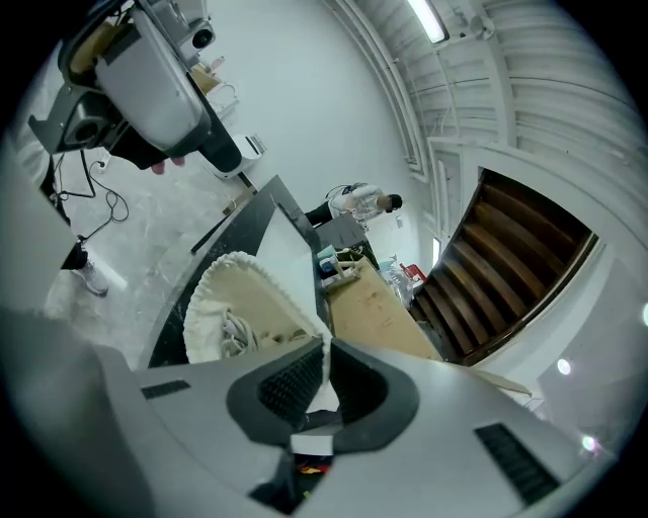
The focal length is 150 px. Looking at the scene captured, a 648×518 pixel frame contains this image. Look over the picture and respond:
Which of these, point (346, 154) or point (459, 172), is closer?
point (459, 172)

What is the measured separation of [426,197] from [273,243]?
9.822 ft

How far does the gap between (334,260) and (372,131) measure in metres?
2.380

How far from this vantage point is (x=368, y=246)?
1.028 metres

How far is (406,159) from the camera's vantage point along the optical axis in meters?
2.076

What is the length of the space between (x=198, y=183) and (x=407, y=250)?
152.63 inches

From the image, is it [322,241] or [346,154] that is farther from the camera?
[346,154]

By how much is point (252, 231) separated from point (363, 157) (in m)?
2.405

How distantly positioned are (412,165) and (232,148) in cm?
281.1

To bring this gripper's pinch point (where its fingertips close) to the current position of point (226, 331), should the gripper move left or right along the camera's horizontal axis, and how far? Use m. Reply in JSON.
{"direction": "left", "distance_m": 0.114}

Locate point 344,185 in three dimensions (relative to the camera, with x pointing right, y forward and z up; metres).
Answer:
(0.276, 2.294, 1.237)

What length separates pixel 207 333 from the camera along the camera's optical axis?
142 mm

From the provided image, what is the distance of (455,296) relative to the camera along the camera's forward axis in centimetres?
162.8

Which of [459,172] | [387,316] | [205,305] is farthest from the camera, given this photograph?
[459,172]

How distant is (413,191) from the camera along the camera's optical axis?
8.036 ft

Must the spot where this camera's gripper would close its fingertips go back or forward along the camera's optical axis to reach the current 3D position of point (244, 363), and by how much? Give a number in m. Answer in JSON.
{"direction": "back", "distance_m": 0.043}

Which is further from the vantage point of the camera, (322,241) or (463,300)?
(463,300)

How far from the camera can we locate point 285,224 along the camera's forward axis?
582 millimetres

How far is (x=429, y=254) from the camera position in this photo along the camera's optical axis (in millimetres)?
3407

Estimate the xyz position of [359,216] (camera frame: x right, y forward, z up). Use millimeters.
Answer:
(389, 1768, 557)

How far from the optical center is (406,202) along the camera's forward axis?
2584 mm

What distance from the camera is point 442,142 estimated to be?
1244 millimetres

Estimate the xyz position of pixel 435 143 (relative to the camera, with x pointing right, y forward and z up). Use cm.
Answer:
(140.6, 142.5, 155.1)

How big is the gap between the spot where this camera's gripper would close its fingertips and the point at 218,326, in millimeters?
134

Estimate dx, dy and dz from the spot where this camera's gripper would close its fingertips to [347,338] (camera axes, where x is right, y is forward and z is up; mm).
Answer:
(78, 397, -217)

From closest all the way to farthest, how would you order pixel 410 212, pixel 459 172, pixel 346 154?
pixel 459 172
pixel 346 154
pixel 410 212

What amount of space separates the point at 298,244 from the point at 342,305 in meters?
0.316
